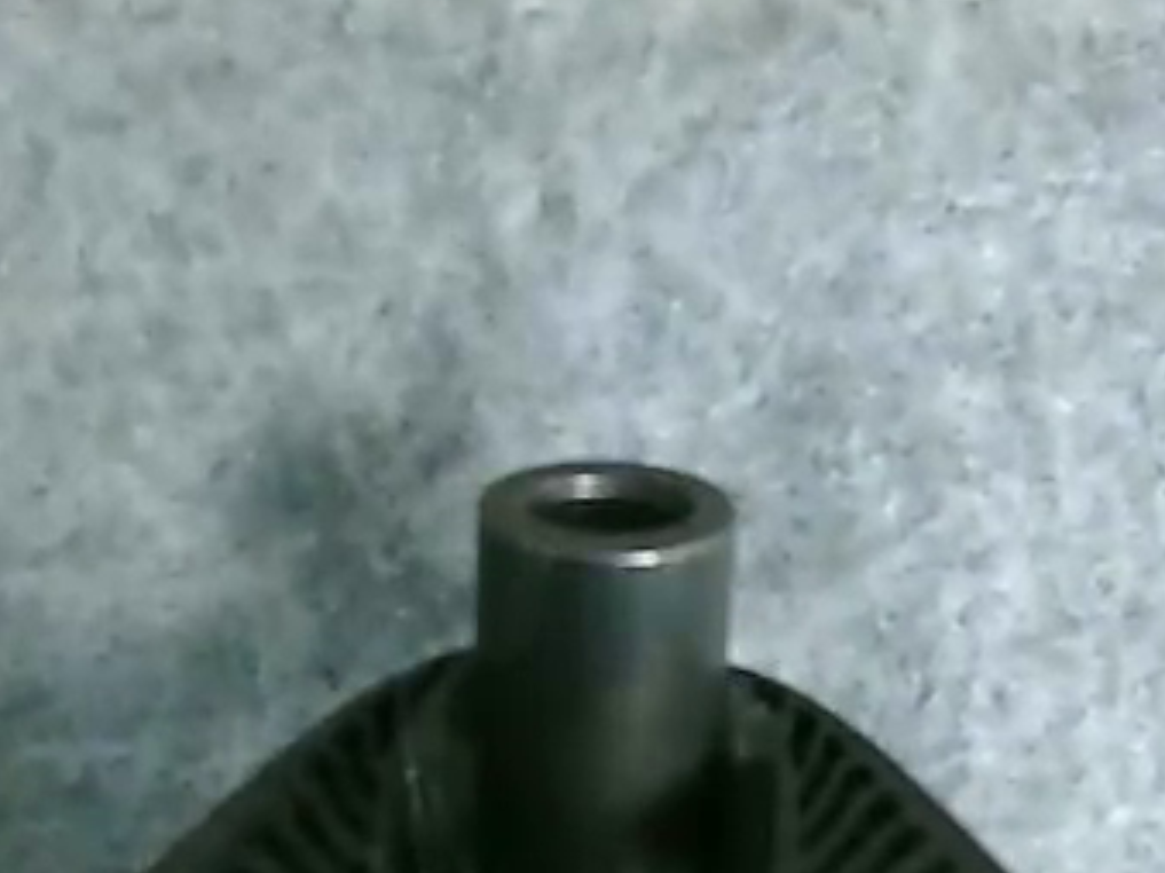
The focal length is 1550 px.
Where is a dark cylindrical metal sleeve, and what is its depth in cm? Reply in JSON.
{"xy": [609, 558], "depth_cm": 10.4}
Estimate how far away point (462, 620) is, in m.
0.14
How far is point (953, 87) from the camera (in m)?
0.16
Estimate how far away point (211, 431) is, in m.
0.15
